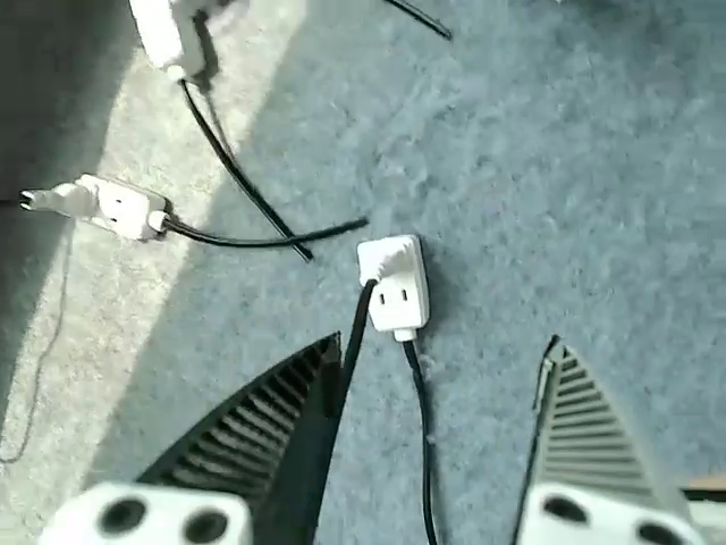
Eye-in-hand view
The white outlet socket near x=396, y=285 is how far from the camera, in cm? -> 25.9 centimeters
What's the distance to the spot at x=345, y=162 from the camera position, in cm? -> 28.0 centimeters
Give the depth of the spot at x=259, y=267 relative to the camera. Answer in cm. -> 30.0 centimeters
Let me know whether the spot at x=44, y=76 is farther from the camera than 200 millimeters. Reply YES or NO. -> YES
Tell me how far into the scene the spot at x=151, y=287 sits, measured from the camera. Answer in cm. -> 32.3 centimeters
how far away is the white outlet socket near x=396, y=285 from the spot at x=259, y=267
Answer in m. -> 0.089 meters
